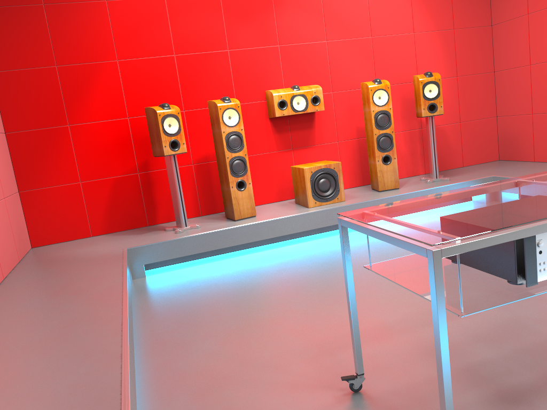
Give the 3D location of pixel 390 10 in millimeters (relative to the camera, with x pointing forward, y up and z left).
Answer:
(4853, 1995, -1201)

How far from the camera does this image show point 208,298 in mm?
3004

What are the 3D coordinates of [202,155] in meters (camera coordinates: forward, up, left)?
(4.46, 0.47, 0.67)

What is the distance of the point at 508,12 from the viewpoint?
500 cm

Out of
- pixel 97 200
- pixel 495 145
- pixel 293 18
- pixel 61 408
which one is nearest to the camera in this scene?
pixel 61 408

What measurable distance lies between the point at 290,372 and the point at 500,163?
427 cm

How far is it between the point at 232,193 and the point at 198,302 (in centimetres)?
128

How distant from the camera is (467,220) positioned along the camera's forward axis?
1338 mm

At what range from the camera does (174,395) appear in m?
1.94

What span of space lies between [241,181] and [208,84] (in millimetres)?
1039

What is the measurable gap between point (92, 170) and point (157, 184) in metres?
0.57

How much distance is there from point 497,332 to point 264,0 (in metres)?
3.60

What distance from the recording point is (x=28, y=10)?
390cm

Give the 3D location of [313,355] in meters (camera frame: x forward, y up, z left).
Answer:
(2.10, -0.67, -0.18)

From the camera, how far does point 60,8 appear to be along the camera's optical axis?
13.0ft

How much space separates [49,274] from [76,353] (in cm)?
146

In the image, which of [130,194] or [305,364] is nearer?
[305,364]

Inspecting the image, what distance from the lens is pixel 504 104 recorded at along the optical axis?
5.27 meters

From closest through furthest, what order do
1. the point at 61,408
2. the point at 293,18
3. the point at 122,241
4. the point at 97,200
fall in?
the point at 61,408 → the point at 122,241 → the point at 97,200 → the point at 293,18

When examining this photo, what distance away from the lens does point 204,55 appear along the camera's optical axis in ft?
14.3

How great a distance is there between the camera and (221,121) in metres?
3.91

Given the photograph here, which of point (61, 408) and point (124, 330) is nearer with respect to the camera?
point (61, 408)

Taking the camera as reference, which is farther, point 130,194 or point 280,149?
point 280,149
